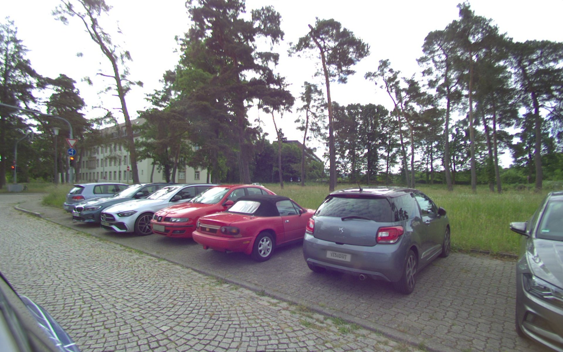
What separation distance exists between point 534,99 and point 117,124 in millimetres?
48715

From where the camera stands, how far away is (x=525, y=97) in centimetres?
3955

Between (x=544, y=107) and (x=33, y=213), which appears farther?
(x=544, y=107)

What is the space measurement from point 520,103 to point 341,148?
83.4ft

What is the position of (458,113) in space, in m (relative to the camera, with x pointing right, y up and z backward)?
(23.78, 7.87, -38.46)

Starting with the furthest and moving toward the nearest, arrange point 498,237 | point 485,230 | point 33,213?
point 33,213, point 485,230, point 498,237

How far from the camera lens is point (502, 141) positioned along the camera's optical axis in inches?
1680

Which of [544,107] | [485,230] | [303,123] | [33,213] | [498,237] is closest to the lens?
[498,237]

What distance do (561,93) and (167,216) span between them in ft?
157

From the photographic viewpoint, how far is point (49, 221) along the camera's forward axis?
11.7 meters

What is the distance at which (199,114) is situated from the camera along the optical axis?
16.5m

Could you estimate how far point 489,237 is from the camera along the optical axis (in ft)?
21.7

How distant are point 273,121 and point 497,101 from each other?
30.0 metres

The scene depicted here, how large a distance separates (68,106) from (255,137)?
39.5 metres

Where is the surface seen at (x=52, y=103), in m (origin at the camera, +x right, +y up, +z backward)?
(-32.63, 10.13, -42.39)

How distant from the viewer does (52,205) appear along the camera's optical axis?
17.1 metres

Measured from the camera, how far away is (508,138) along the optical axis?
142 feet

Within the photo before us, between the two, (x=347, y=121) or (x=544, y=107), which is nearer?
(x=544, y=107)

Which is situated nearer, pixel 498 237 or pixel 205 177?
pixel 498 237

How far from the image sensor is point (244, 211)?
264 inches

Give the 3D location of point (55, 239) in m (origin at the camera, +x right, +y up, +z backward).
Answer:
(-6.00, -1.69, -7.90)

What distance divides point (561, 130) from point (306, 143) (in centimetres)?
3728

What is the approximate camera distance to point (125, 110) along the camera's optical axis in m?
30.6
